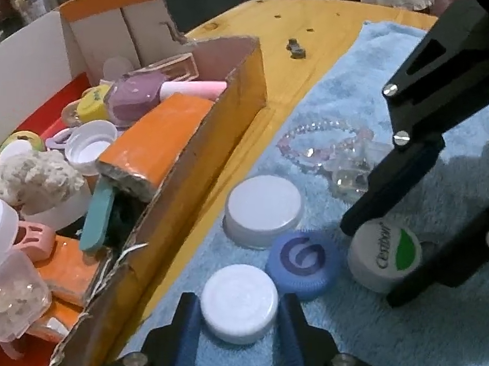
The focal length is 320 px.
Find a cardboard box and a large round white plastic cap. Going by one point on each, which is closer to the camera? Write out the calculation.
Cardboard box: pixel (24, 80), depth ~ 22.0 cm
Large round white plastic cap: pixel (239, 298), depth ~ 12.0 cm
Comparison: 12.0 < 22.0
Closer to the camera: large round white plastic cap
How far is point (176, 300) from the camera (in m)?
0.137
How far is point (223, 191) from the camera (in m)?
0.182
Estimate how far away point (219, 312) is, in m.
0.117
